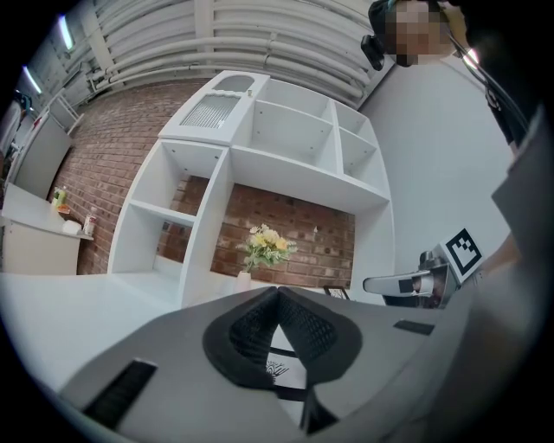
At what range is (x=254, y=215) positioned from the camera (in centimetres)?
65.4

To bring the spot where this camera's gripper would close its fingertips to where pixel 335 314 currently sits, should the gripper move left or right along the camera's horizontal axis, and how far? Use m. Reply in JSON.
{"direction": "right", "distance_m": 0.021}

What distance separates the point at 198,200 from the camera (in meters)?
0.61

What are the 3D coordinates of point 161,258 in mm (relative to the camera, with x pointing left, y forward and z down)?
(492, 440, 163)

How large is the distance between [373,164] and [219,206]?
2.547ft

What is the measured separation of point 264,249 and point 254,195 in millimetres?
351

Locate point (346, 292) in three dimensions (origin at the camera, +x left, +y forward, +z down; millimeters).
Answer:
(-352, 561, 366)

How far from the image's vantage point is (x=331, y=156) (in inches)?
19.72

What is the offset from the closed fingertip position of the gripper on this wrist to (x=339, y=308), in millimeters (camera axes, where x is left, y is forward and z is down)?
(-25, -52, -6)

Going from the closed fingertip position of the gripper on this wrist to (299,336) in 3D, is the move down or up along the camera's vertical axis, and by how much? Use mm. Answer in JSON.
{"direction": "down", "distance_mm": 21}

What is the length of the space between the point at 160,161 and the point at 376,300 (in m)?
1.00

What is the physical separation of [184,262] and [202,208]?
145mm

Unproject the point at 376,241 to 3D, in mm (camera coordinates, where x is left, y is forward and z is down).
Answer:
(-453, 508, 99)

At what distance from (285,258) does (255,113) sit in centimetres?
66.2

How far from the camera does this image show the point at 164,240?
0.52m

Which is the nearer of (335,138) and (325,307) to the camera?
(325,307)

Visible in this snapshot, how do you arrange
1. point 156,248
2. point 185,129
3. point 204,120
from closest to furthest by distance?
point 185,129 → point 204,120 → point 156,248

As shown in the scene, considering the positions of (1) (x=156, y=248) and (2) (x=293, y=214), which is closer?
(1) (x=156, y=248)

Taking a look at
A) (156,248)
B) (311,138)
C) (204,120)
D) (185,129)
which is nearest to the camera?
(185,129)

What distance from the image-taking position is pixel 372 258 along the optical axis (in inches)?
19.85

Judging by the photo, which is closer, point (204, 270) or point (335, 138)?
point (204, 270)

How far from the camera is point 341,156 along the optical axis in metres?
0.46

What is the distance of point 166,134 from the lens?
0.33 meters

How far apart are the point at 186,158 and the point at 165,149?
0.288ft

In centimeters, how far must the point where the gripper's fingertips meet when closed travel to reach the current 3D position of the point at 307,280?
60.5

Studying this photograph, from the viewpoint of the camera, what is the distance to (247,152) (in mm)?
387

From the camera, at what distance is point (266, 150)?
67.6cm
